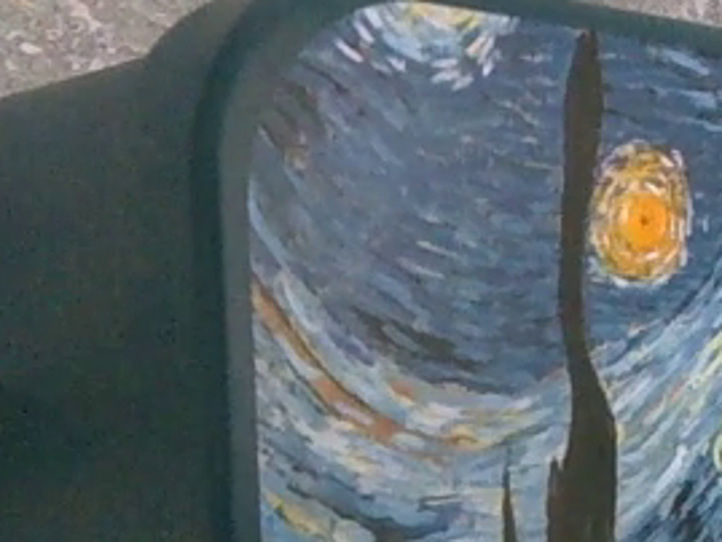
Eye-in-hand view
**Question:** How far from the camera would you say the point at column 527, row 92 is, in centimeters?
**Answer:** 8.8

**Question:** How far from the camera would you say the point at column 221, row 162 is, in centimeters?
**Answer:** 7.6

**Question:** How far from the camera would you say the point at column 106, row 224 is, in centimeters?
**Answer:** 9.0

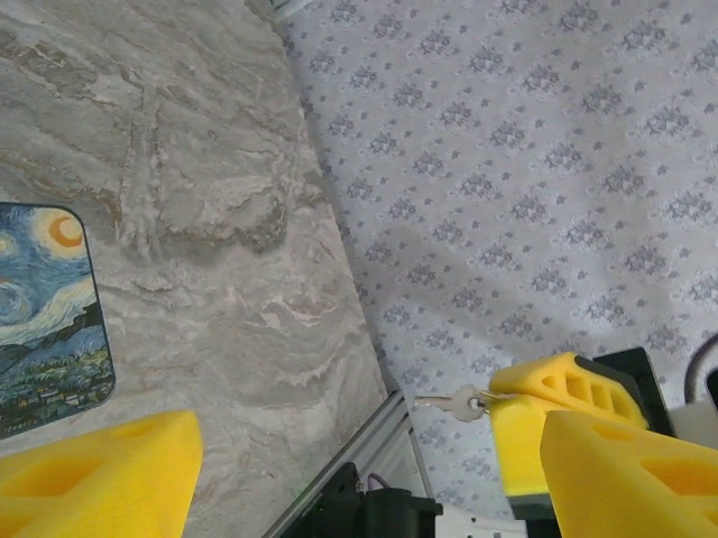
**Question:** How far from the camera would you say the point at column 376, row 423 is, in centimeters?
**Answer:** 69.9

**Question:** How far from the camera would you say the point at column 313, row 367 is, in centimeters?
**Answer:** 59.2

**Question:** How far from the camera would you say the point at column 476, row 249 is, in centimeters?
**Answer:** 71.1

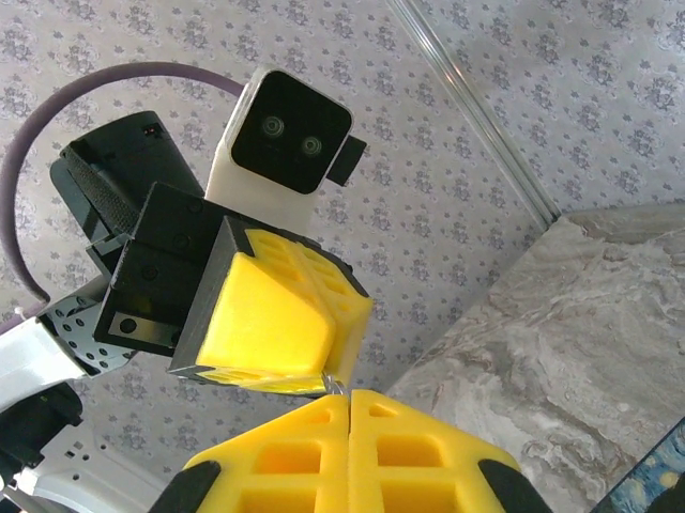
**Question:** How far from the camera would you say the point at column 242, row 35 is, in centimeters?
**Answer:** 73.1

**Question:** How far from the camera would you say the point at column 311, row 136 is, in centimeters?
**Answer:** 17.9

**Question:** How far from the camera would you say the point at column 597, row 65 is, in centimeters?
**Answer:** 60.5

